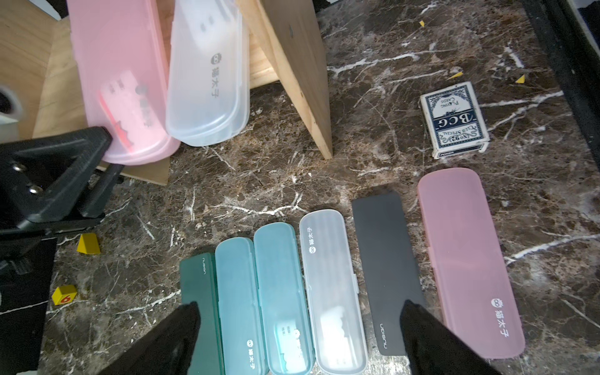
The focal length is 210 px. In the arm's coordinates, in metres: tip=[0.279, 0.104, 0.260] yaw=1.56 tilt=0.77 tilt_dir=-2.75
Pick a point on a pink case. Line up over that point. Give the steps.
Pink case: at (480, 310)
Going straight down, the gripper lands at: (355, 265)
Gap right in the image ~ 0.146 m
Gap up in the image ~ -0.043 m
Image right, in the arm's axes = (cos(yaw), sin(yaw)) = (cos(1.56), sin(1.56)) = (0.011, 1.000)
Image up, in the arm's axes = (-sin(yaw), cos(yaw)) = (-1.000, 0.011)
Move = gap right * image right + gap up * image up = 0.146 * (0.011, 1.000) + (-0.043) * (-1.000, 0.011) = (0.045, 0.146) m
New position = tip + move = (0.279, 0.104) + (0.045, 0.146) = (0.324, 0.250) m
Distance to move = sqrt(0.045**2 + 0.146**2) = 0.153 m
Lined up to begin with (within 0.02 m)? 0.153 >= 0.02, so no
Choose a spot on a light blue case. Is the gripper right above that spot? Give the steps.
Light blue case: at (286, 324)
Going straight down, the gripper lands at: (355, 265)
Gap right in the image ~ -0.110 m
Gap up in the image ~ -0.086 m
Image right, in the arm's axes = (cos(yaw), sin(yaw)) = (cos(1.56), sin(1.56)) = (0.011, 1.000)
Image up, in the arm's axes = (-sin(yaw), cos(yaw)) = (-1.000, 0.011)
Move = gap right * image right + gap up * image up = -0.110 * (0.011, 1.000) + (-0.086) * (-1.000, 0.011) = (0.085, -0.111) m
New position = tip + move = (0.279, 0.104) + (0.085, -0.111) = (0.364, -0.007) m
Distance to move = sqrt(0.085**2 + (-0.111)**2) = 0.140 m
Lined up (within 0.02 m)? 0.140 >= 0.02, so no
